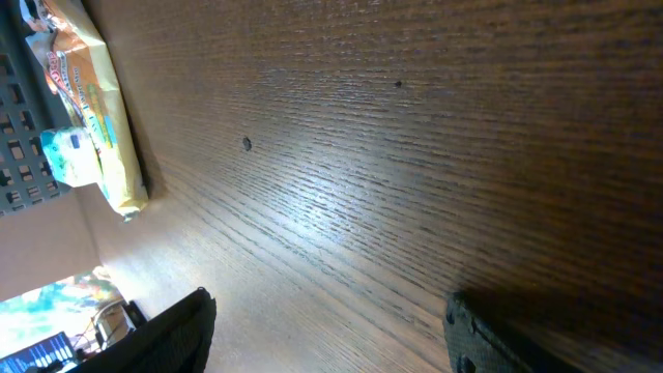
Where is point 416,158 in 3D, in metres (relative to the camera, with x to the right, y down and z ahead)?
(0.024, -0.007, 0.091)

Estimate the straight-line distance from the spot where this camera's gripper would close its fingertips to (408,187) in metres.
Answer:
0.041

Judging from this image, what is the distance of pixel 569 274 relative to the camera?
7.2 cm

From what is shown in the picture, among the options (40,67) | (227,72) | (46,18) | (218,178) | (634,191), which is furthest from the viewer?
(40,67)

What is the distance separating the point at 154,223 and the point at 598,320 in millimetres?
342

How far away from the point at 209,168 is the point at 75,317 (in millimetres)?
2871

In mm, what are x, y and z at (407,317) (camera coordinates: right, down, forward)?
(26, 44, 112)

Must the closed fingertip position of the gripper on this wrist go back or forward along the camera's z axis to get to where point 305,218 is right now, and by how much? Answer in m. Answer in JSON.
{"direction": "forward", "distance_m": 0.043}

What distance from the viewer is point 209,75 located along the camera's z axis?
160 mm

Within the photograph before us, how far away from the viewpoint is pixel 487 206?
81 mm

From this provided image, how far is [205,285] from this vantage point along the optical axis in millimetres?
267

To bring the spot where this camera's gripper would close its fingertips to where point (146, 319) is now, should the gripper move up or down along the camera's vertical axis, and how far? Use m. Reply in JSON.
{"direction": "down", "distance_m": 0.204}

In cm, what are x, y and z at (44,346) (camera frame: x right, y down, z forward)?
(-173.9, 98.5, 204.0)

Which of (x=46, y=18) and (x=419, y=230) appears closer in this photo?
(x=419, y=230)

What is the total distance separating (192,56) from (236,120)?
0.045 meters

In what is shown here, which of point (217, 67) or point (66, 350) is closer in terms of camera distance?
point (217, 67)

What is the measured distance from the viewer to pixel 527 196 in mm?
73

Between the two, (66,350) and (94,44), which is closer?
(94,44)

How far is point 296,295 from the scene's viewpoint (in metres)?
0.163

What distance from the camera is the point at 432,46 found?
7.9 cm

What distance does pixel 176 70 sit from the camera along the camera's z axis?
186 mm

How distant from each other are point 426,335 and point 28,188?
0.594m

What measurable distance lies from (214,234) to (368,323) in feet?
0.420

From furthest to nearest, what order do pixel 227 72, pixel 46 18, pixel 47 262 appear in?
pixel 47 262, pixel 46 18, pixel 227 72

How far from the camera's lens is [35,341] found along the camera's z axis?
2104 mm

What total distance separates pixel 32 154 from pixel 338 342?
1.801 feet

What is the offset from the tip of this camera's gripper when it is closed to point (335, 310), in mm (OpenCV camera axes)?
(3, 18, 47)
